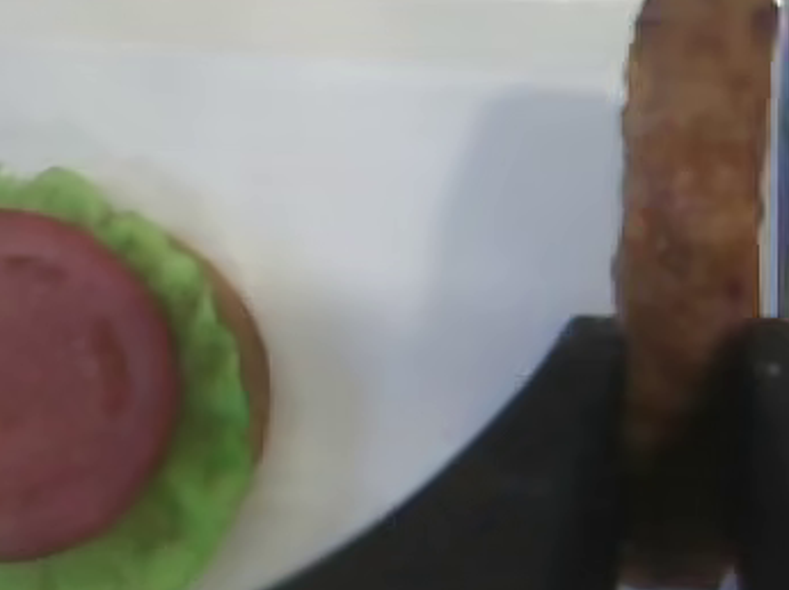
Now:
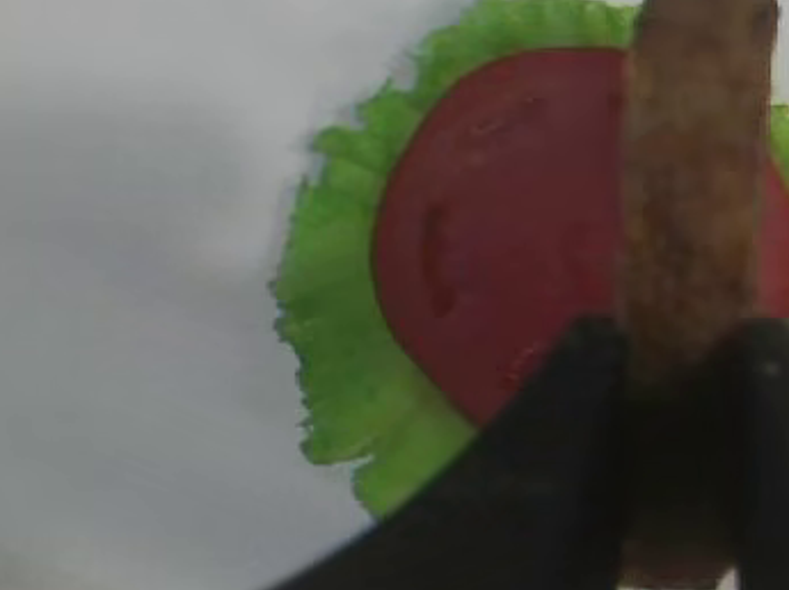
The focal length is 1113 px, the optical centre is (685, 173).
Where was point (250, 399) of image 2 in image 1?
out of view
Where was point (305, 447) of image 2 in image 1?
out of view
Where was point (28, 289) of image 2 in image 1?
out of view
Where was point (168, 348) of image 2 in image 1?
out of view
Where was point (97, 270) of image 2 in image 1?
out of view
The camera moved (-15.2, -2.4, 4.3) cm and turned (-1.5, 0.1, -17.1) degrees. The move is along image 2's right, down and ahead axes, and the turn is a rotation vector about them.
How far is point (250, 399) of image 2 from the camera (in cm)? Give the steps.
Same point in image 1: out of view, so can't triangulate
Depth by eye ≈ 25.7 cm
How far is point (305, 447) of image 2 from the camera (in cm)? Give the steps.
Same point in image 1: out of view, so can't triangulate
Depth by eye ≈ 23.7 cm
